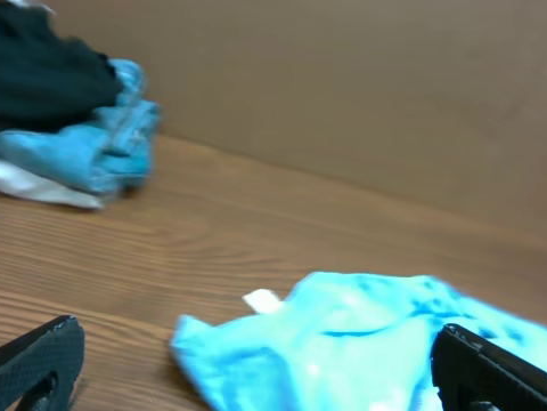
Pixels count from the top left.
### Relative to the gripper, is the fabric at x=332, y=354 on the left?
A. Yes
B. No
B. No

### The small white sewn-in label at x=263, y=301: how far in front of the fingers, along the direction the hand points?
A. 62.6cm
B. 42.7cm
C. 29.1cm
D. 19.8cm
D. 19.8cm

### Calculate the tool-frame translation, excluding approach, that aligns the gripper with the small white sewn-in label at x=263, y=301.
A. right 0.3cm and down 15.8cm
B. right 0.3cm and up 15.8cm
A. right 0.3cm and down 15.8cm

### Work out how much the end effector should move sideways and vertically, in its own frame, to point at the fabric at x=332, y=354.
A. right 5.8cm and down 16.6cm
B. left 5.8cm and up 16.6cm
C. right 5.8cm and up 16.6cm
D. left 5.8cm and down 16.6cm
A. right 5.8cm and down 16.6cm

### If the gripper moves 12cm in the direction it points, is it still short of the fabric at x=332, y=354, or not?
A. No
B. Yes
B. Yes

